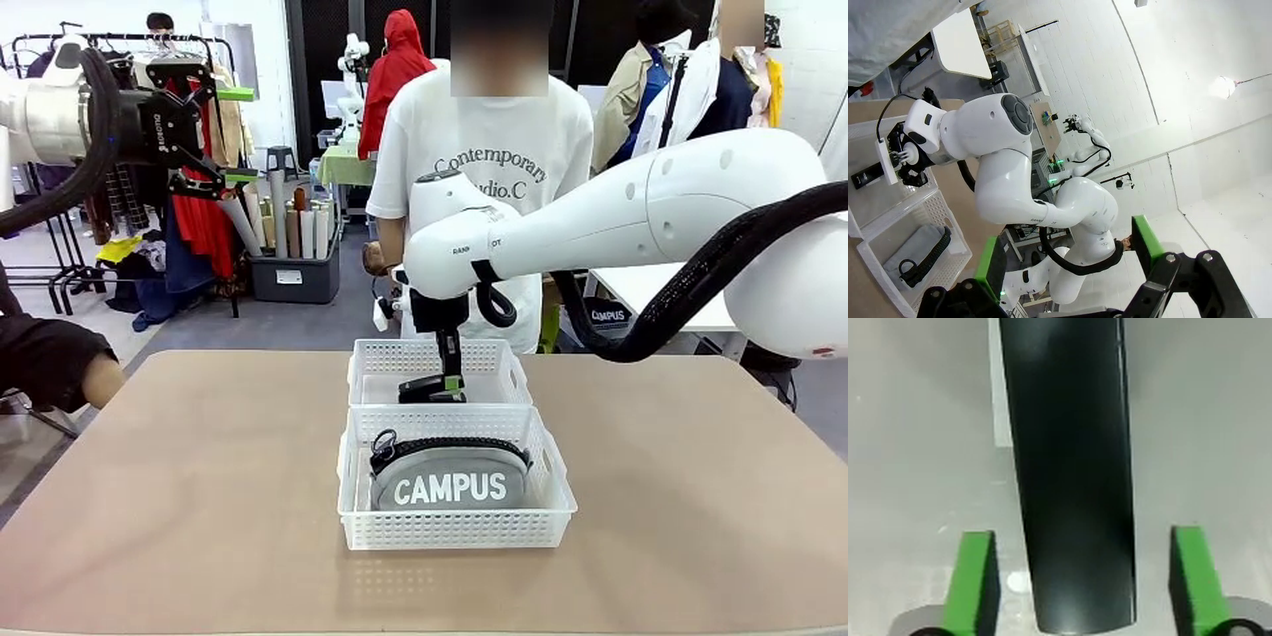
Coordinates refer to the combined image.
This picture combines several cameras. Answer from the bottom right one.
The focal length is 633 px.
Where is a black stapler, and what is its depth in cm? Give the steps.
Position in the image: (1062, 395)
Edges: (1009, 410), (1126, 400)
Size in pixels = sqrt((1126 - 1009)^2 + (410 - 400)^2) = 117 px
True size ≈ 2.7 cm
Distance = focal length * true size / size in pixels = 633 * 2.7 / 117 = 14.6 cm
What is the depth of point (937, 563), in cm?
22.0
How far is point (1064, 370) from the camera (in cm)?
14.0
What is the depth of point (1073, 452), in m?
0.142
